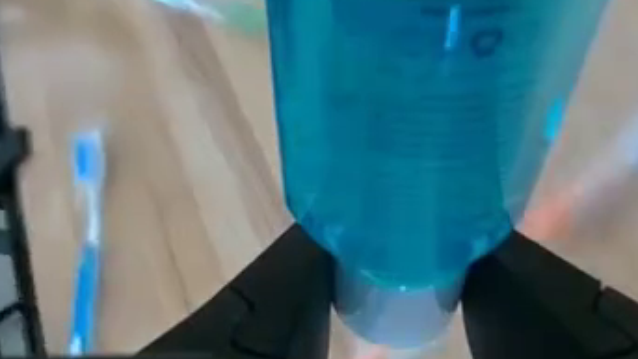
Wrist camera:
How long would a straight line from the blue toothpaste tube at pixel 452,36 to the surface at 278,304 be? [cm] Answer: About 3.6 cm.
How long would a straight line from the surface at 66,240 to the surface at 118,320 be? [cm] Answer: About 7.5 cm.
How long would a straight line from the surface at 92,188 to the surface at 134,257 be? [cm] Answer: About 5.3 cm.
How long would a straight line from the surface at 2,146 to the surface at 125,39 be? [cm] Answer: About 13.2 cm.
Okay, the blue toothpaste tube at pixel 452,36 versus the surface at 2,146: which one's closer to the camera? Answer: The blue toothpaste tube at pixel 452,36.
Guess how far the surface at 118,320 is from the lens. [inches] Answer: About 12.5 in.
